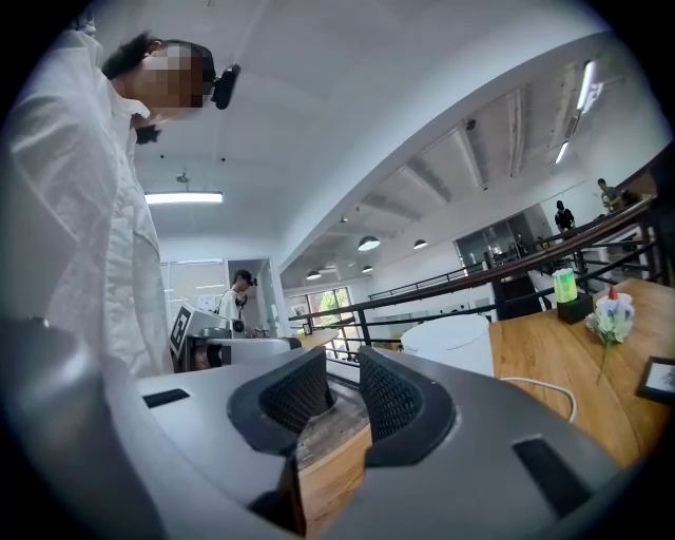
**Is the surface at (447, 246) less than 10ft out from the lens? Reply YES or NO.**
NO.

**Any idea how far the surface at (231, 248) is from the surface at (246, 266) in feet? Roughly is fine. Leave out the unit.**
2

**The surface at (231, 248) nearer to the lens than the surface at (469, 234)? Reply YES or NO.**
YES.

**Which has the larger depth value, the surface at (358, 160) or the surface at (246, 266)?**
surface at (246, 266)

